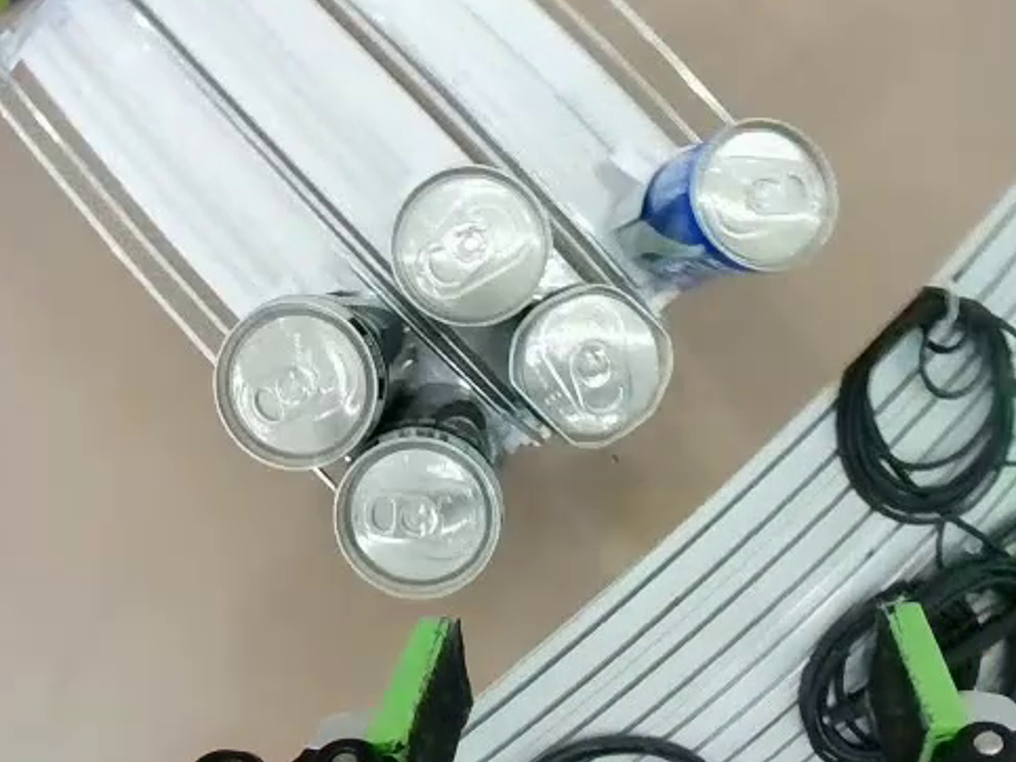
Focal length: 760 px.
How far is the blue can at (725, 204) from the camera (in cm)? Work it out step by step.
Actual span ≈ 4.6 cm
Endpoints: (696, 146), (758, 270)
Apparent span = √((758 - 696)² + (270 - 146)²) = 139 px
Distance from the camera = focal length × actual span / apparent span = 760 × 4.6 / 139 = 25.2 cm
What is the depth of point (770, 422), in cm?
40.2
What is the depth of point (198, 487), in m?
0.38
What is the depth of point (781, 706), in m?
0.59
